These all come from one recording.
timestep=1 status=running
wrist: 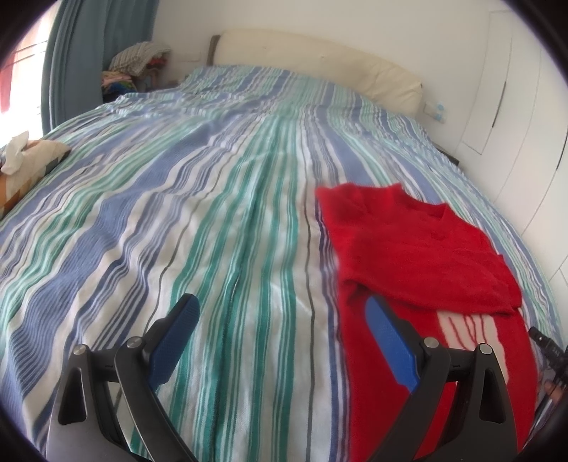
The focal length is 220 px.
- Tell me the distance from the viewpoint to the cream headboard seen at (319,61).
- 117.0 centimetres.
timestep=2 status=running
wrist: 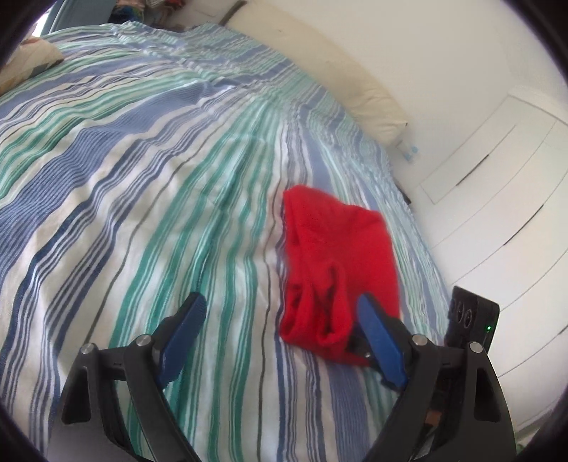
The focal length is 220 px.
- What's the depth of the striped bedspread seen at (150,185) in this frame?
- 16.2 centimetres.
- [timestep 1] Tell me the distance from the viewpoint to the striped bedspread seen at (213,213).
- 21.5 centimetres.
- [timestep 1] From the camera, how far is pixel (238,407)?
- 9.5 centimetres.
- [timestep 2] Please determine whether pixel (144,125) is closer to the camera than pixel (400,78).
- Yes.
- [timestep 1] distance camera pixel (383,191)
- 31.1 centimetres.
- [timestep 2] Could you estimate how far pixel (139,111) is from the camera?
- 21.0 centimetres.
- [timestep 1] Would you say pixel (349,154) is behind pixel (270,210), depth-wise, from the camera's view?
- Yes.
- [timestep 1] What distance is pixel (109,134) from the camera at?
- 37.4 centimetres.
